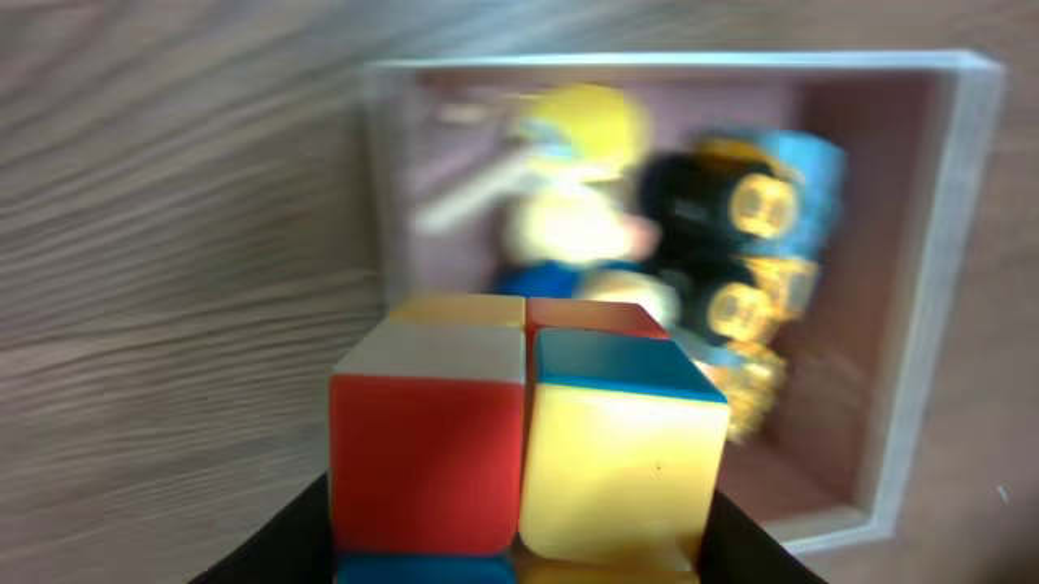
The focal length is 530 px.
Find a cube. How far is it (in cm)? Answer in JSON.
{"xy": [629, 416], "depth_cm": 6.7}
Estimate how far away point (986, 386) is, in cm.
34.1
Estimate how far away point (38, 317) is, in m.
0.225
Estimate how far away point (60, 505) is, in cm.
25.1
